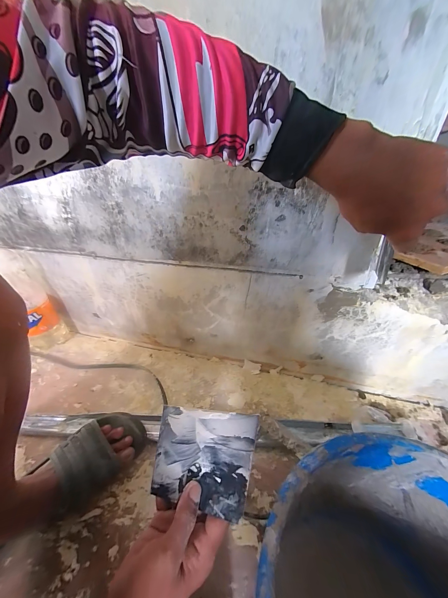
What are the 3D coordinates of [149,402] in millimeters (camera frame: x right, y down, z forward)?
(-185, 256, 534)

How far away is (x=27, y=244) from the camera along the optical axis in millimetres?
583

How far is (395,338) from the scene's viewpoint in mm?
443

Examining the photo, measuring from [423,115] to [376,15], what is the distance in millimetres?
120

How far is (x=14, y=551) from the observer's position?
0.343 meters

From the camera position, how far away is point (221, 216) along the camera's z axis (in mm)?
400

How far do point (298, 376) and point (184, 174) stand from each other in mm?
537

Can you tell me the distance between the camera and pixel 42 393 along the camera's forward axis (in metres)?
0.572

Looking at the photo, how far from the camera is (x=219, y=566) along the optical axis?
1.065ft

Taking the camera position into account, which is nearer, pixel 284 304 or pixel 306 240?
pixel 306 240

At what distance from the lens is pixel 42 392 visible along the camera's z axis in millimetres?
574

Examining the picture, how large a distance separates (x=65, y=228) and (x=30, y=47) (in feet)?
1.508

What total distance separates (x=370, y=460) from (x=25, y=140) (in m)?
0.431

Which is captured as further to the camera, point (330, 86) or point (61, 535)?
point (61, 535)

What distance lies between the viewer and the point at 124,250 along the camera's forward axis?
0.500 meters

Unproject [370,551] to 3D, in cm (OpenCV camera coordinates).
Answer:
(20.5, 35.4, 30.3)

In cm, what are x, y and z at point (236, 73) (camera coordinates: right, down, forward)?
(0.9, -16.4, 15.7)

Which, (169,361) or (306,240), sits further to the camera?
(169,361)

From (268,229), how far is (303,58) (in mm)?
213

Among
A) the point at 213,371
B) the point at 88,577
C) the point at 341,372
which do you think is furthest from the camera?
the point at 213,371

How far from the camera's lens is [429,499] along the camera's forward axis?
0.786 feet

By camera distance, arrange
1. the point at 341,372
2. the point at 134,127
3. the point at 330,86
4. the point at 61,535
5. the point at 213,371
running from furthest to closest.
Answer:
the point at 213,371 > the point at 341,372 > the point at 61,535 > the point at 330,86 > the point at 134,127

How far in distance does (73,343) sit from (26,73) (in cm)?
74.9
